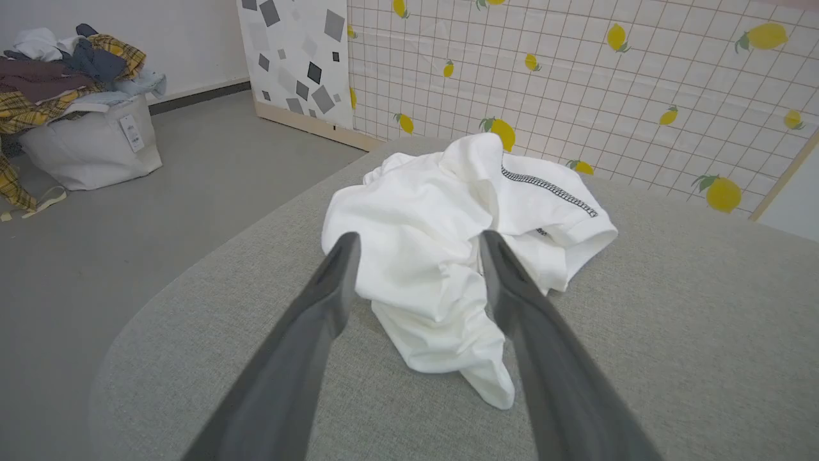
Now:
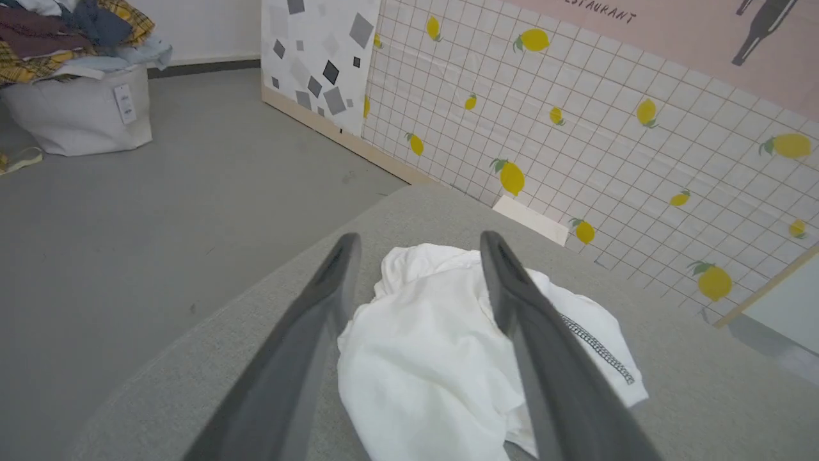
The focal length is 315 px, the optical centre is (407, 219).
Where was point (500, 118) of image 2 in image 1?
[478, 77]
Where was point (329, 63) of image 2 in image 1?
[311, 64]
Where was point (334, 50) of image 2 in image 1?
[314, 50]
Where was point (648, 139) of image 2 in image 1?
[624, 64]
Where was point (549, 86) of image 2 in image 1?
[519, 34]
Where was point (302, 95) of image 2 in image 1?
[292, 101]
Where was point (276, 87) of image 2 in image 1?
[268, 100]
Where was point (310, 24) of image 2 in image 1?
[287, 31]
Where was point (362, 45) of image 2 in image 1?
[337, 39]
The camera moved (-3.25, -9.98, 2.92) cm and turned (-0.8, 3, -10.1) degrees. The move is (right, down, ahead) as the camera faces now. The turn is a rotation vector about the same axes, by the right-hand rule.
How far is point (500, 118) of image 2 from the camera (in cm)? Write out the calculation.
Match in image 1: (478, 77)
Lens distortion: small
Corrected for the turn = (478, 77) rotated by (0.8, -3, 10.1) degrees = (485, 87)
Parallax in y = 87 − 118 = -31 px
Pixels from centre = 87 − 219 = -132 px
Depth = (focal length × move down − pixels from centre × move ahead) / parallax = (315 × (-9.98) − (-132) × 2.92) / (-31) = (-3143.7 − (-385.44)) / (-31) = -2758.26 / (-31) = 89.0 cm
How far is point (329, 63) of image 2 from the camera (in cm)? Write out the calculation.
Match in image 1: (311, 64)
Lens distortion: small
Corrected for the turn = (311, 64) rotated by (0.8, -3, 10.1) degrees = (322, 40)
Parallax in y = 40 − 63 = -23 px
Pixels from centre = 40 − 219 = -179 px
Depth = (focal length × move down − pixels from centre × move ahead) / parallax = (315 × (-9.98) − (-179) × 2.92) / (-23) = (-3143.7 − (-522.68)) / (-23) = -2621.02 / (-23) = 114.0 cm
